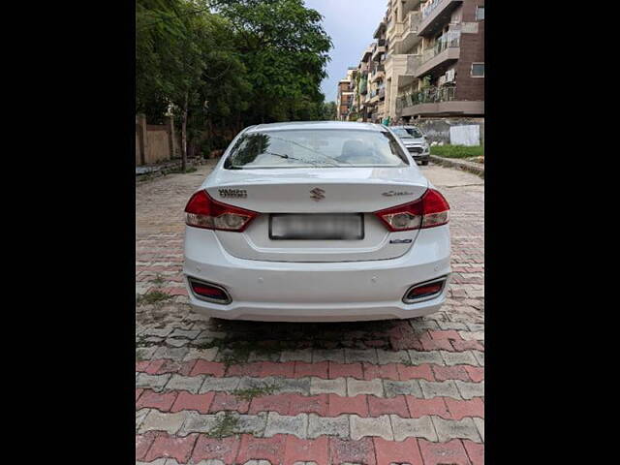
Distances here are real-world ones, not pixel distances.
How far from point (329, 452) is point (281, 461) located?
228mm

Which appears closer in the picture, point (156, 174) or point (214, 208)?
point (214, 208)

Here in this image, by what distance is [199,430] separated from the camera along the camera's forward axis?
91.7 inches

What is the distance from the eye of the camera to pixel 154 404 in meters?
2.57

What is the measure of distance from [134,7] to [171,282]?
11.7 ft

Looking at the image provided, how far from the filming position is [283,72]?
75.7 feet

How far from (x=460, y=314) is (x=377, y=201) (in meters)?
1.66

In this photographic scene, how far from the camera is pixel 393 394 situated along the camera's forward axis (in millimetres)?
2637

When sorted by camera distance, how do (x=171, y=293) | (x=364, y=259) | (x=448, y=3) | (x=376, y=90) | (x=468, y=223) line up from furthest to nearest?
(x=376, y=90), (x=448, y=3), (x=468, y=223), (x=171, y=293), (x=364, y=259)

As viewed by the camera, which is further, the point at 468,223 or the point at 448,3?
the point at 448,3

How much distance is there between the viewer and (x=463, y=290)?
445 cm

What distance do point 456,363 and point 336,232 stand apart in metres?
1.19

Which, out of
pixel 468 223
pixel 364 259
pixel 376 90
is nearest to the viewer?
pixel 364 259

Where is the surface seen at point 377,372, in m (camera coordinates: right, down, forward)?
(0.42, 0.87, 2.88)

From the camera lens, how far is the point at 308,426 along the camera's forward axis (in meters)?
2.35

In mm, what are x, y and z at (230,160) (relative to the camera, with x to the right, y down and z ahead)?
(-601, -543, 3508)

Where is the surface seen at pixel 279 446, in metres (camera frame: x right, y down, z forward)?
(-0.14, 1.01, 2.21)

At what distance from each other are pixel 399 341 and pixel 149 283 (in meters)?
2.61

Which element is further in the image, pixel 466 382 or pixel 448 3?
pixel 448 3

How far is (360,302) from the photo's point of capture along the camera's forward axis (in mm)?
2691

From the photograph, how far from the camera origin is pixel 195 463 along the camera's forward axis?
210cm

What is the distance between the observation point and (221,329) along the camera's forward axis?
11.5 ft

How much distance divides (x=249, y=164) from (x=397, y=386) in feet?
5.92
